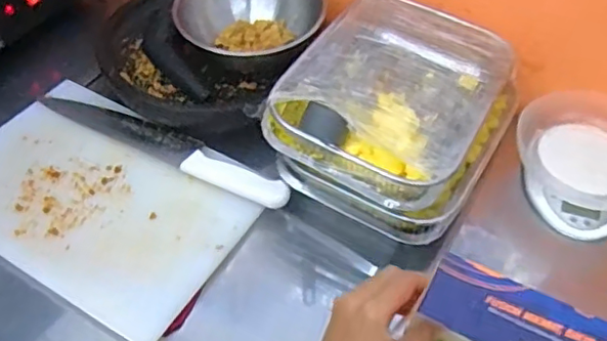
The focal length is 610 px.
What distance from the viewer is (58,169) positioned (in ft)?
2.274

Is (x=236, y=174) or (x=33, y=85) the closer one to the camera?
(x=236, y=174)

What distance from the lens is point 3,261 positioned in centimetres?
60.9

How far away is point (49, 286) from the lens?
601 mm

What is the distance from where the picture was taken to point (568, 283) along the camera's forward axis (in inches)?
33.10

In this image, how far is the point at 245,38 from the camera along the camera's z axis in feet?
2.712

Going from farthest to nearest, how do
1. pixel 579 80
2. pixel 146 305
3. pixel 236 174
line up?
1. pixel 579 80
2. pixel 236 174
3. pixel 146 305

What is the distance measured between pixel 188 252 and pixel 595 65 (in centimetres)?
54.5

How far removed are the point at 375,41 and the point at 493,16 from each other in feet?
0.551

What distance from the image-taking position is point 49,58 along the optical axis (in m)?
0.877

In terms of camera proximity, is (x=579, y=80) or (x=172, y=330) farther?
(x=579, y=80)

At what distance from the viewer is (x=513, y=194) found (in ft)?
2.784

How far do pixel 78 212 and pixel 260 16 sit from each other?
0.364 metres

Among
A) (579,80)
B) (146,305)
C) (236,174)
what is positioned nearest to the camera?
(146,305)

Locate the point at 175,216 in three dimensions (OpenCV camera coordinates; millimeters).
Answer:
(-146, 51, 671)

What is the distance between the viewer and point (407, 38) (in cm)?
76.7

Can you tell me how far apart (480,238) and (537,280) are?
89mm

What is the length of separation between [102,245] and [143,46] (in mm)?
276

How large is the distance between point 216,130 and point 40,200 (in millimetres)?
221

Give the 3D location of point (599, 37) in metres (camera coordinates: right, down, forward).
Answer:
(0.352, -0.162, 0.776)

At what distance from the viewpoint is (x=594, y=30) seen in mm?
776

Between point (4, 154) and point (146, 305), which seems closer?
point (146, 305)

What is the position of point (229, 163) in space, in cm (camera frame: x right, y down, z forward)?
(-9.0, -0.9, 71.4)
